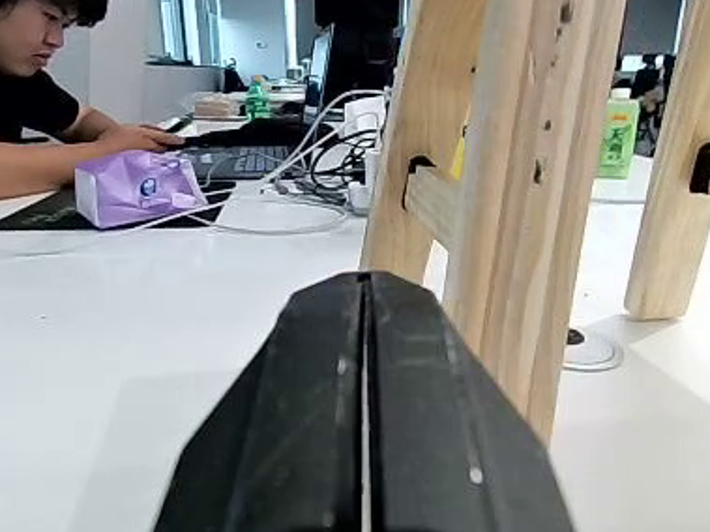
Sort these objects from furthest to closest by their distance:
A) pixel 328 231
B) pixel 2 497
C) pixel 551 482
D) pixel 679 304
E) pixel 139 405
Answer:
pixel 328 231
pixel 679 304
pixel 139 405
pixel 2 497
pixel 551 482

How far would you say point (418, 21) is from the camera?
25.1cm

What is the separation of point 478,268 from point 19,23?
92.1cm

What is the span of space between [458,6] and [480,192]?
12.7 centimetres

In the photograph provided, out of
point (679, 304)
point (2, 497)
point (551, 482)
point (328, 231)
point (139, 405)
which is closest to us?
point (551, 482)

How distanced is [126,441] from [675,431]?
0.812 feet

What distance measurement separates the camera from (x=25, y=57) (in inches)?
33.98

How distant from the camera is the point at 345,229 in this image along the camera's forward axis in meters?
0.62

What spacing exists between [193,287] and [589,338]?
0.937 ft

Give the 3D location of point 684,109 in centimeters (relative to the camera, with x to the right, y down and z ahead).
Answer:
(17.8, -8.5, 30.5)

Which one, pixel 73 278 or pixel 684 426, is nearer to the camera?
pixel 684 426

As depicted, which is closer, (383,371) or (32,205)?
(383,371)

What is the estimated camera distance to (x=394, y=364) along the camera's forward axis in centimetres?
6.8

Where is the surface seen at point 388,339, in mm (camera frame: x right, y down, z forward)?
(4, 9, 72)

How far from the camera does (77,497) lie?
22.1cm

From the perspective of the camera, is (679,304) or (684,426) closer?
(684,426)

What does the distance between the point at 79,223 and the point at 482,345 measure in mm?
579

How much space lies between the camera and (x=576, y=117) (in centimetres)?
15.8

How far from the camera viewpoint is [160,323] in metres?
0.38

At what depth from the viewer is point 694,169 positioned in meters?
0.32

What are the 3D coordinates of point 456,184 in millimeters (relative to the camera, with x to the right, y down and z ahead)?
(39, -31, 215)

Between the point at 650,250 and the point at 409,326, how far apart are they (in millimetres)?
338

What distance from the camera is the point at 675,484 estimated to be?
0.23 meters
